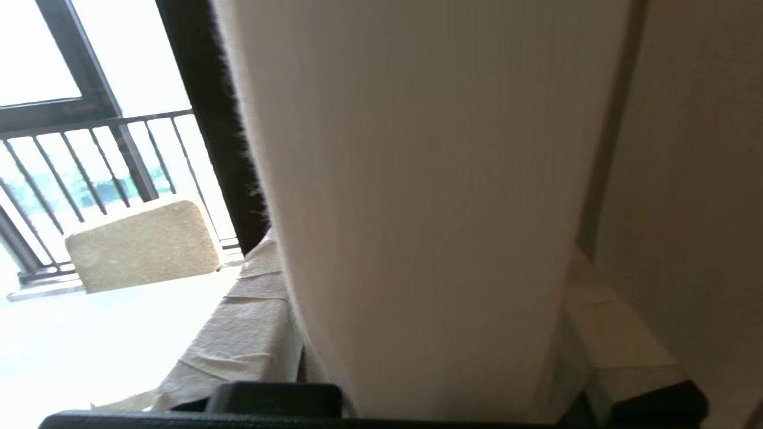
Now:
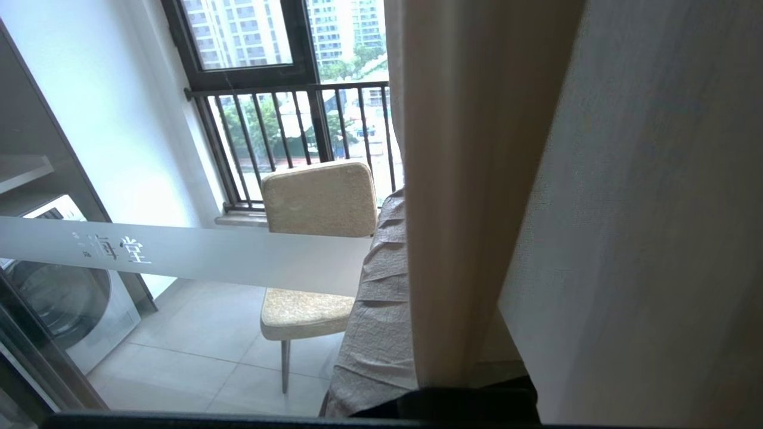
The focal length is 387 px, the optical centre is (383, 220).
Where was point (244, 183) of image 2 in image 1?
[43, 244]
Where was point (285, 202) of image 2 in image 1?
[101, 257]
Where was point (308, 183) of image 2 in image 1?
[128, 229]
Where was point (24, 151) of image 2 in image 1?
out of view
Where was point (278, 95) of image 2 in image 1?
[69, 135]
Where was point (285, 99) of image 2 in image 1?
[81, 139]
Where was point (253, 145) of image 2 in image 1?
[46, 197]
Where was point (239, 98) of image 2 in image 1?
[14, 143]
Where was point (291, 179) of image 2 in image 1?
[104, 228]
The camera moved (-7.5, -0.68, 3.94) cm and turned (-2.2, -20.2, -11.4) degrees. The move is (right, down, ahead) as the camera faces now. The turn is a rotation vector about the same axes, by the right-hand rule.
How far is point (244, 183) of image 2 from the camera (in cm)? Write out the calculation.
In image 1: (43, 244)
Lens distortion: small
Corrected for the turn = (43, 244) rotated by (2.2, 20.2, 11.4) degrees = (236, 183)
Parallax in x = 236 - 244 = -8 px, too small to triangulate
Depth by eye ≈ 245.1 cm
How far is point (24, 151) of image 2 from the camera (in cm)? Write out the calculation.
In image 1: out of view, so can't triangulate
Depth by eye ≈ 177.0 cm
